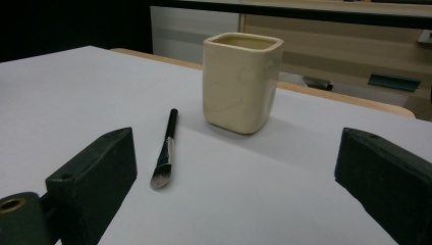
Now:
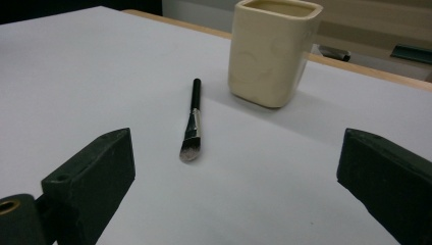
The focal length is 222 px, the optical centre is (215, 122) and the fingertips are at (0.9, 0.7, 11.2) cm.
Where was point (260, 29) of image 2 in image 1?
[226, 61]
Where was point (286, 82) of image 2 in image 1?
[255, 108]
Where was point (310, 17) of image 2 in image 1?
[269, 50]
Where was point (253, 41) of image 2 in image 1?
[221, 72]
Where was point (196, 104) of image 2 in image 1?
[171, 133]
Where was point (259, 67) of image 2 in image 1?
[228, 96]
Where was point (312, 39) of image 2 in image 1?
[278, 69]
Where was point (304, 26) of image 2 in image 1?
[264, 57]
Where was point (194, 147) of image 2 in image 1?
[164, 174]
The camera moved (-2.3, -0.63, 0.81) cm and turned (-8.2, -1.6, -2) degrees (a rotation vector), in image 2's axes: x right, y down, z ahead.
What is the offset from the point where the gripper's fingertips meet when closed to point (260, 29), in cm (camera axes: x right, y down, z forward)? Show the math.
In image 1: (226, 61)
Lens distortion: small
Without the rotation = (226, 61) rotated by (8.2, 1.6, 2) degrees = (236, 26)
Shift in x = 236 - 260 = -24 px
Pixels from centre = 236 - 215 = 21 px
Depth = (focal length * move right - pixels from centre * move ahead) / shift = (222 * (-2.3) - 21 * 0.81) / (-24) = (-510.6 - 17.01) / (-24) = -527.61 / (-24) = 22.0 cm
Right of the camera = (x - centre x) * depth / focal length = (260 - 215) * 22.0 / 222 = 4.5 cm
Down from the camera = (y - centre y) * depth / focal length = (29 - 122) * 22.0 / 222 = -9.2 cm
From the fingertips = (right, down, depth) - fingertips = (4.5, -9.2, 22.0) - (0.9, 0.7, 11.2) = (3.6, -9.9, 10.8) cm
Between the fingers? no
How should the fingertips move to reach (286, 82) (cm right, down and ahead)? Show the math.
In image 1: (255, 108)
Lens distortion: small
Without the rotation = (255, 108) rotated by (8.2, 1.6, 2) degrees = (263, 77)
Shift in x = 263 - 286 = -23 px
Pixels from centre = 263 - 215 = 48 px
Depth = (focal length * move right - pixels from centre * move ahead) / shift = (222 * (-2.3) - 48 * 0.81) / (-23) = (-510.6 - 38.88) / (-23) = -549.48 / (-23) = 23.9 cm
Right of the camera = (x - centre x) * depth / focal length = (286 - 215) * 23.9 / 222 = 7.6 cm
Down from the camera = (y - centre y) * depth / focal length = (82 - 122) * 23.9 / 222 = -4.3 cm
From the fingertips = (right, down, depth) - fingertips = (7.6, -4.3, 23.9) - (0.9, 0.7, 11.2) = (6.7, -5.0, 12.7) cm
Between the fingers? no
